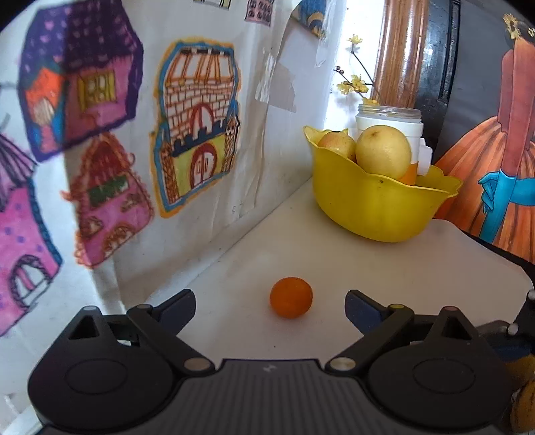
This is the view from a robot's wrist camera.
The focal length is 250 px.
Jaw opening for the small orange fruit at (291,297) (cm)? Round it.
3 centimetres

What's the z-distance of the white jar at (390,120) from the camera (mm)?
218 millimetres

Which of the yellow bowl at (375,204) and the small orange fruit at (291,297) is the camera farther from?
The yellow bowl

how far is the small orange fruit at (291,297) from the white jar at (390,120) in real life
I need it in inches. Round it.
8 inches

